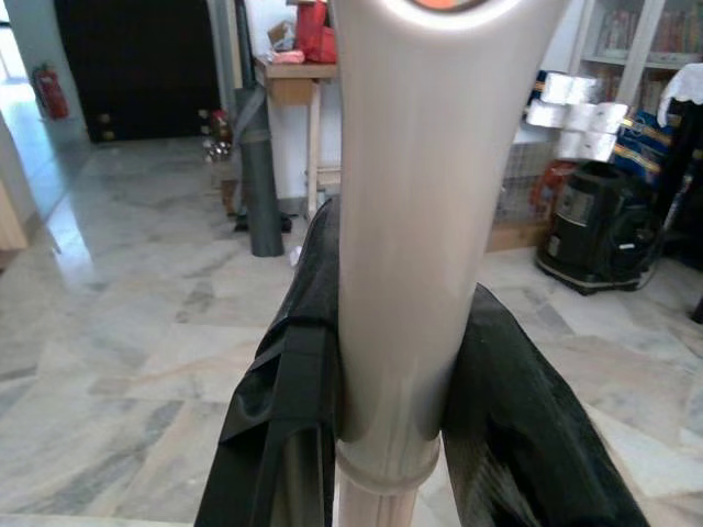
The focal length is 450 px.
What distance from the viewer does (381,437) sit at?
3.20 inches

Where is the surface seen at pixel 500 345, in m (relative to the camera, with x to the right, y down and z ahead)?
(0.021, 0.012, 0.066)

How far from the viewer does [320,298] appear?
0.075m

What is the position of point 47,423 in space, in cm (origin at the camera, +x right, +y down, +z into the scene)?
(-73.8, 38.5, 105.6)

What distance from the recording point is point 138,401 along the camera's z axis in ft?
3.685

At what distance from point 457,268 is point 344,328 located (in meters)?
0.021

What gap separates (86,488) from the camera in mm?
922

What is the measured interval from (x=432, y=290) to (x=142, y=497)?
1.072m

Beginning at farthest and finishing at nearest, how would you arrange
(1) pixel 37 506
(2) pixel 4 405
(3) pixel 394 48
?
(2) pixel 4 405
(1) pixel 37 506
(3) pixel 394 48

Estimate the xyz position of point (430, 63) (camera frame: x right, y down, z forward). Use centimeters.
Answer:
(0.9, -2.5, 5.5)

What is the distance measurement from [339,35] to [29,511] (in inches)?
46.09

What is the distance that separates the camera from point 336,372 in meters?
0.070

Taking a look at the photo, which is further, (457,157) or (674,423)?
(674,423)

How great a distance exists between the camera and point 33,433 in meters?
1.034

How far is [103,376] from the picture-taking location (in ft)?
3.926

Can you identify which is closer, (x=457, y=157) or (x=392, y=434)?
(x=457, y=157)

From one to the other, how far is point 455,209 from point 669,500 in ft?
3.901

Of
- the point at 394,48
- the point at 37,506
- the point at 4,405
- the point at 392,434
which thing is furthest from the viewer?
the point at 4,405

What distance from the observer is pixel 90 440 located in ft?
3.338

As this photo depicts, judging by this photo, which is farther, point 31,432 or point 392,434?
point 31,432

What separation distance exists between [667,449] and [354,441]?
1261 mm

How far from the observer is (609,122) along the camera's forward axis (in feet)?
5.134

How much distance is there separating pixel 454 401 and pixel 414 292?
0.023m
